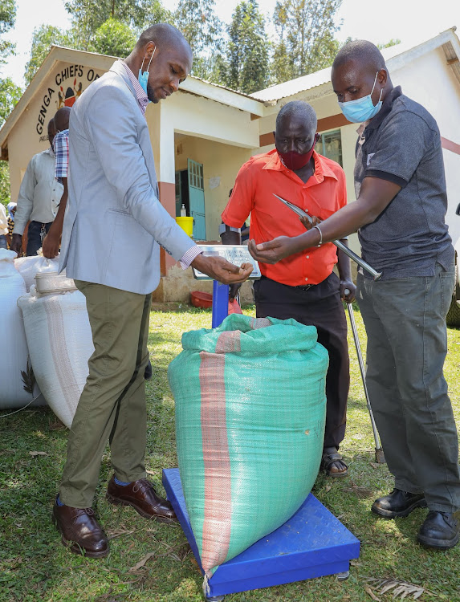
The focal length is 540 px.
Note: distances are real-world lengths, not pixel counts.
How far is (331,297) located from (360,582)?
1.37m

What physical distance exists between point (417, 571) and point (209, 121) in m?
8.82

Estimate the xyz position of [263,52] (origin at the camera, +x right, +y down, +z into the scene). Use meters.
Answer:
(1.69, -12.46, 27.16)

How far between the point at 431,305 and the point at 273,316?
2.89ft

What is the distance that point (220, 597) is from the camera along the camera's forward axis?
6.11ft

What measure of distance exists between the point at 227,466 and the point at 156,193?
113 centimetres

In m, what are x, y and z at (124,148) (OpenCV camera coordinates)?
(-0.39, -0.56, 2.00)

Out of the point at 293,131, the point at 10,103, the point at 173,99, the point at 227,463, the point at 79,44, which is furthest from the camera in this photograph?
the point at 79,44

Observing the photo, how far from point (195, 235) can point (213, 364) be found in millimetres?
10068

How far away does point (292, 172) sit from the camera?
2791mm

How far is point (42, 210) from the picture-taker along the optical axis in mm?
5477

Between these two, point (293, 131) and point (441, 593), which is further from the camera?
point (293, 131)

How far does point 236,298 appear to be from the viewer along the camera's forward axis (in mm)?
2969

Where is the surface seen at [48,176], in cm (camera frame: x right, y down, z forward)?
(-180, -123, 538)

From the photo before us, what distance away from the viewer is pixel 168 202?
8.95 m

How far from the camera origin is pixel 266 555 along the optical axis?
1891mm

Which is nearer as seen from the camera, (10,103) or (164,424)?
(164,424)

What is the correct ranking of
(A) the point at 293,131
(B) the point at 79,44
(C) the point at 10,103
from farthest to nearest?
(B) the point at 79,44 > (C) the point at 10,103 > (A) the point at 293,131

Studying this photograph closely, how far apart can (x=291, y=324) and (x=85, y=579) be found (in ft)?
4.02

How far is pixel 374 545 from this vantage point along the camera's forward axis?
225 cm

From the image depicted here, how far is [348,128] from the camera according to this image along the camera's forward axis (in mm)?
9570

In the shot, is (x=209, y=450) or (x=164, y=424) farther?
(x=164, y=424)

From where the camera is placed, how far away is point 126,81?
2129 millimetres
